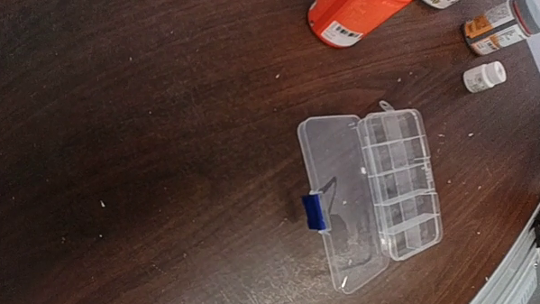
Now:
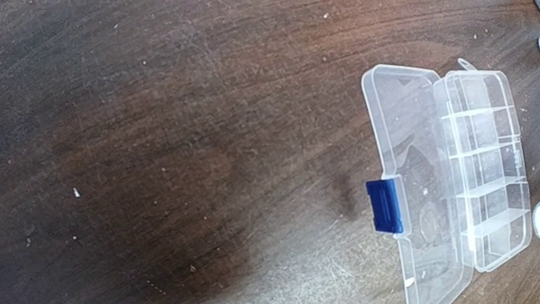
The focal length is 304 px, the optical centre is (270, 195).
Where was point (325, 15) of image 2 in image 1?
[277, 76]
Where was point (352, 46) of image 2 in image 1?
[296, 98]
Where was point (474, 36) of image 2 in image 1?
[398, 79]
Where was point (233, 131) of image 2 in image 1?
[211, 162]
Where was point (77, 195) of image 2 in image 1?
[103, 205]
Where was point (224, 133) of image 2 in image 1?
[205, 163]
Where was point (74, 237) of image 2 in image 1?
[100, 235]
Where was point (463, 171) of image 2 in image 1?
[378, 187]
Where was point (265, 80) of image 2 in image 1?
[233, 126]
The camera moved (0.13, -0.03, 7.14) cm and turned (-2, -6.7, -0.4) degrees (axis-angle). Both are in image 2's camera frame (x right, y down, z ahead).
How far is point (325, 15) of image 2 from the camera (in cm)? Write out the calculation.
In image 1: (277, 76)
Lens distortion: too large to triangulate
Estimated depth ≈ 14.9 cm
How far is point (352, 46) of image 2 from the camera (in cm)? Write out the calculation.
In image 1: (296, 98)
Lens distortion: too large to triangulate
Estimated depth ≈ 15.2 cm
